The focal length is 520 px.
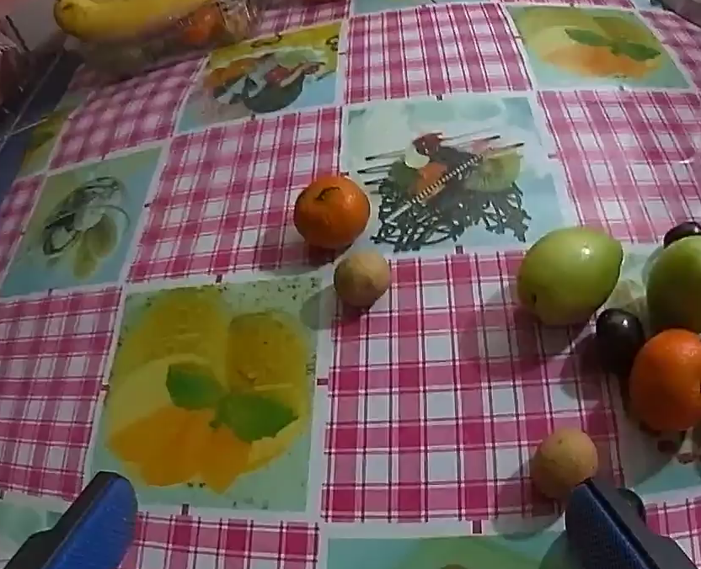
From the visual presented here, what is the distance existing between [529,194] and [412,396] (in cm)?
12.5

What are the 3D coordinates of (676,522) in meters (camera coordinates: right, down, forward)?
(0.130, 0.091, 0.160)

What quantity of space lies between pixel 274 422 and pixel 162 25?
1.135 feet

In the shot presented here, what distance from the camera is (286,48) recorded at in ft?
1.233

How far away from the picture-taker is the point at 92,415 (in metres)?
0.237

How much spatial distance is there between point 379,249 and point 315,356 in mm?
64

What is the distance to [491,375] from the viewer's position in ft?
0.692

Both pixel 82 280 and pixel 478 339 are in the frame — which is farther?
pixel 82 280

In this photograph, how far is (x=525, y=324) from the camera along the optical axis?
0.220m

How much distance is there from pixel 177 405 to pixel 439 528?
0.133 m

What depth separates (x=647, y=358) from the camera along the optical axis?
0.172m

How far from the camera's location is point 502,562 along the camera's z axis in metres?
0.168

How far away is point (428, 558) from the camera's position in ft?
0.571

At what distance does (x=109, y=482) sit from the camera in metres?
0.096

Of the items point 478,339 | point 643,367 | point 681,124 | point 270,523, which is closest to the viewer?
point 643,367

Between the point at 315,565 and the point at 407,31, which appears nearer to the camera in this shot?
the point at 315,565

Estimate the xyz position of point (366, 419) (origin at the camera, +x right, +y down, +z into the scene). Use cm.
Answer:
(0.7, 5.6, 21.1)

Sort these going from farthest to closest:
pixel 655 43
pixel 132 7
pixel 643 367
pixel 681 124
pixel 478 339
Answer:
pixel 132 7 > pixel 655 43 > pixel 681 124 > pixel 478 339 > pixel 643 367

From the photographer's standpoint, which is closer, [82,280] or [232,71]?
[82,280]

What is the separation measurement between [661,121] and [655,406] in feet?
0.654

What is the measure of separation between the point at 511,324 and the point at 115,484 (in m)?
0.177

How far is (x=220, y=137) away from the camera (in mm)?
333

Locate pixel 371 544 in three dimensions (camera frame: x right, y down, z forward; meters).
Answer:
(0.008, 0.100, 0.181)
